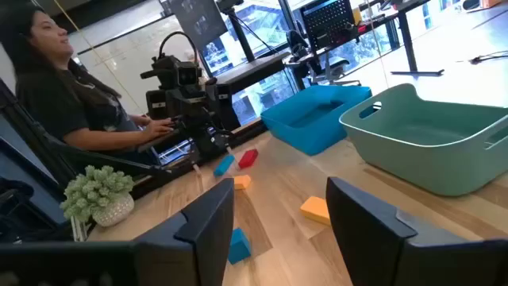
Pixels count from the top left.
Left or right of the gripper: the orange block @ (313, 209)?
Right, judging by the image.
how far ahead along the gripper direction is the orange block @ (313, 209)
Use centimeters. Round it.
21 centimeters in the pointing direction.
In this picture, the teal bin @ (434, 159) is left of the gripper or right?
From what I can see, right.
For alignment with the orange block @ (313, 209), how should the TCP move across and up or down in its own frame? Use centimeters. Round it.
The gripper should go 7 centimeters to the right and 15 centimeters down.
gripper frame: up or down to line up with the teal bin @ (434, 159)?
For pointing at the teal bin @ (434, 159), the required vertical shift in the gripper's own frame is down.
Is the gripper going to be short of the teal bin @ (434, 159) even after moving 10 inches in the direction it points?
No
